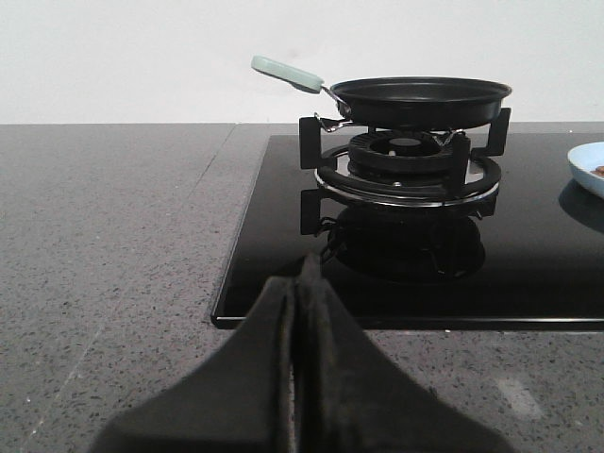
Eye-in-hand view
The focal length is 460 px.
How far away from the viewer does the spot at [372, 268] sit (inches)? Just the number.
11.9
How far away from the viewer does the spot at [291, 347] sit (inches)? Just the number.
3.9
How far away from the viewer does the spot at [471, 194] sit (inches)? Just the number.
15.8
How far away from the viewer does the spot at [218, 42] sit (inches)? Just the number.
26.7
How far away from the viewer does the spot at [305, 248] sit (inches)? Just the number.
12.9
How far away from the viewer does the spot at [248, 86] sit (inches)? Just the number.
27.7
